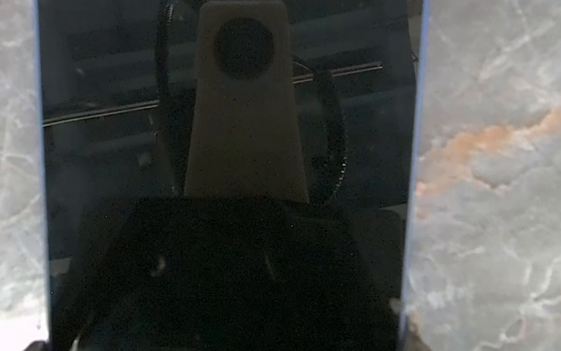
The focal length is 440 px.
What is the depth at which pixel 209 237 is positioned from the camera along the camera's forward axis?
0.09 m

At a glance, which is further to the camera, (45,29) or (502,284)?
(502,284)

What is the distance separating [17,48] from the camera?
83 millimetres

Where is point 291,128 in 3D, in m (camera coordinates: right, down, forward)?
(0.002, -0.009, 0.087)

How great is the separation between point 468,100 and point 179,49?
0.06 m

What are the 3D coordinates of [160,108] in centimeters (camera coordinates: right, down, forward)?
(-2.4, -1.3, 8.4)

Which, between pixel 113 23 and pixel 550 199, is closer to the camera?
pixel 113 23

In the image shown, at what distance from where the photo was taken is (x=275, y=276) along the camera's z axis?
92 millimetres

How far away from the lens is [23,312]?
97 millimetres

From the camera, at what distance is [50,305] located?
0.308ft

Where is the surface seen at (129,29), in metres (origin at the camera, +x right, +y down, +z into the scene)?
(-0.030, -0.027, 0.081)

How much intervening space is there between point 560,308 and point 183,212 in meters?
0.08

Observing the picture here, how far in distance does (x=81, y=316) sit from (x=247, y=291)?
1.37 inches

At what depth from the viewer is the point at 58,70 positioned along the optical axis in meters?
0.08

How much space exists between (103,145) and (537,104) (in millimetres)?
89

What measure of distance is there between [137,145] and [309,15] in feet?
0.14

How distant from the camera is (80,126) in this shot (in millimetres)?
86

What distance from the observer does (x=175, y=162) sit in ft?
0.28

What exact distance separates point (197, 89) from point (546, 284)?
8.4cm

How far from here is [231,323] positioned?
9.3cm
